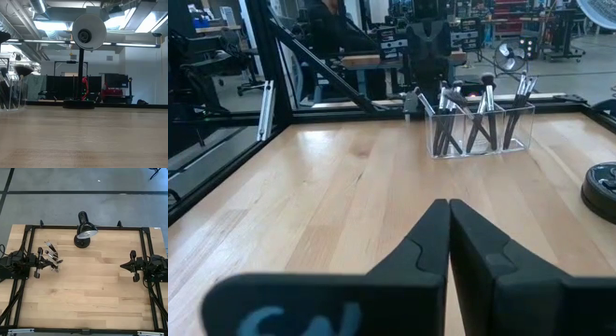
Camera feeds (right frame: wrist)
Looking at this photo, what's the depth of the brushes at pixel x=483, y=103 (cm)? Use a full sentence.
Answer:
The distance from the camera to the brushes at pixel x=483, y=103 is 54.0 centimeters.
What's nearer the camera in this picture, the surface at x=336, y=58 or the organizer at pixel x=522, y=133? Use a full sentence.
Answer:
Comparing how far the surface at x=336, y=58 and the organizer at pixel x=522, y=133 are from the camera, the nearer is the organizer at pixel x=522, y=133.
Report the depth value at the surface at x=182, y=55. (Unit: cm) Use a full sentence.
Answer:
The estimated depth of the surface at x=182, y=55 from the camera is 78.8 centimeters.
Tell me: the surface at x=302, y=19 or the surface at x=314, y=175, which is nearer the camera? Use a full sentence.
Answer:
Between the surface at x=302, y=19 and the surface at x=314, y=175, the one closer to the camera is the surface at x=314, y=175.
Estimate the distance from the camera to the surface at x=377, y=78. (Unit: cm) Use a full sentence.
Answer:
The surface at x=377, y=78 has a depth from the camera of 210.9 centimeters.
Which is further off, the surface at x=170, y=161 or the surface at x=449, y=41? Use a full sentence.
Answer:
Between the surface at x=170, y=161 and the surface at x=449, y=41, the one lying at greater depth is the surface at x=170, y=161.
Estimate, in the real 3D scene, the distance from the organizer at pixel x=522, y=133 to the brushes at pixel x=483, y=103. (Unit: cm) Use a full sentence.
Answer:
A straight line from the organizer at pixel x=522, y=133 to the brushes at pixel x=483, y=103 would be 9.4 centimeters long.
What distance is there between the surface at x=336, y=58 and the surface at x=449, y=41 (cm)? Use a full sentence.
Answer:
The 3D distance between the surface at x=336, y=58 and the surface at x=449, y=41 comes to 176.9 centimeters.
